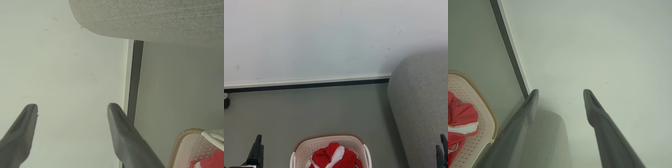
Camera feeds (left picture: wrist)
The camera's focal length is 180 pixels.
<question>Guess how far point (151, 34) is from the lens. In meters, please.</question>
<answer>Around 0.249 meters.</answer>
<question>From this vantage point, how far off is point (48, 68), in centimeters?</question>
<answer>I'd say 62.0 centimeters.</answer>
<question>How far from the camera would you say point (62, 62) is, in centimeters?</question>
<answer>Around 63.5 centimeters.</answer>
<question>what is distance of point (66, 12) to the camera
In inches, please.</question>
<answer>The camera is 23.2 inches from point (66, 12).</answer>
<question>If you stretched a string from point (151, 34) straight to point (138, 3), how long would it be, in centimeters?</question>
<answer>Estimated: 5.4 centimeters.</answer>
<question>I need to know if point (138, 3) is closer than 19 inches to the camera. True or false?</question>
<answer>true</answer>
